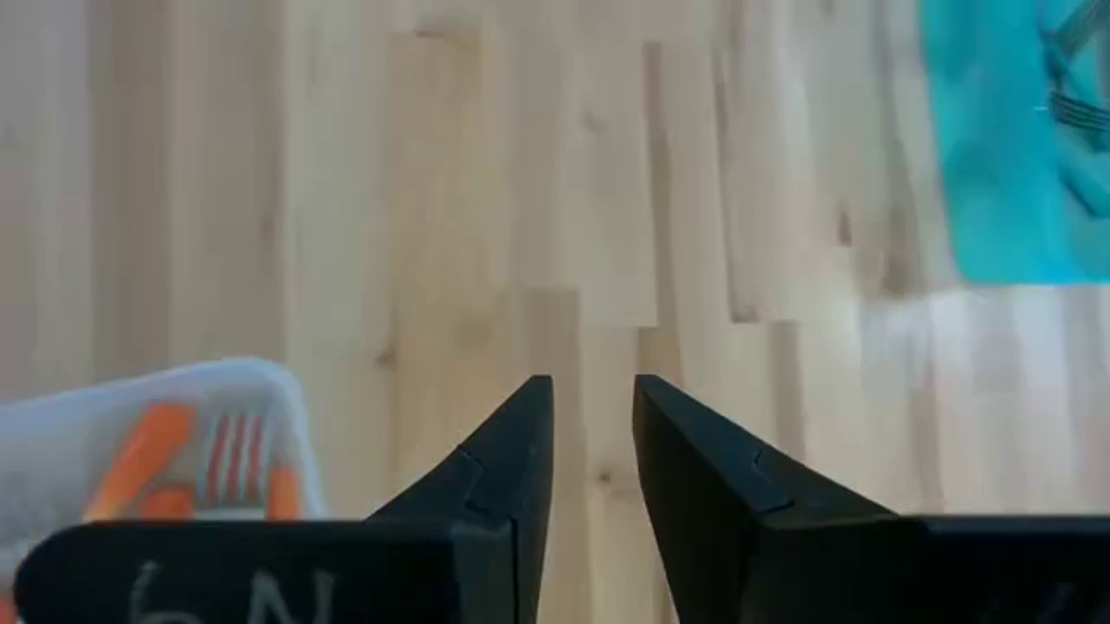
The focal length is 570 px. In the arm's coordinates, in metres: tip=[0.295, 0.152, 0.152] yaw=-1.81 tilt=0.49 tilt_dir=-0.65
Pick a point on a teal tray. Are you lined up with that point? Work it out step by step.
Teal tray: at (1031, 236)
Spot straight below the gripper: (498, 377)
Offset right in the picture ≈ 0.292 m
Offset up in the picture ≈ 0.077 m
Picture right, in the arm's axes = (cos(yaw), sin(yaw)) = (cos(-1.81), sin(-1.81)) = (-0.237, -0.972)
Picture up, in the arm's axes = (-sin(yaw), cos(yaw)) = (0.972, -0.237)
Move = offset right × picture right + offset up × picture up = 0.292 × (-0.237, -0.972) + 0.077 × (0.972, -0.237) = (0.006, -0.302) m
Target = tip + move = (0.295, 0.152) + (0.006, -0.302) = (0.301, -0.150) m
Length of the move = √(0.006² + (-0.302)²) = 0.302 m
Lined up (within 0.02 m)? 0.302 ≥ 0.02, so no
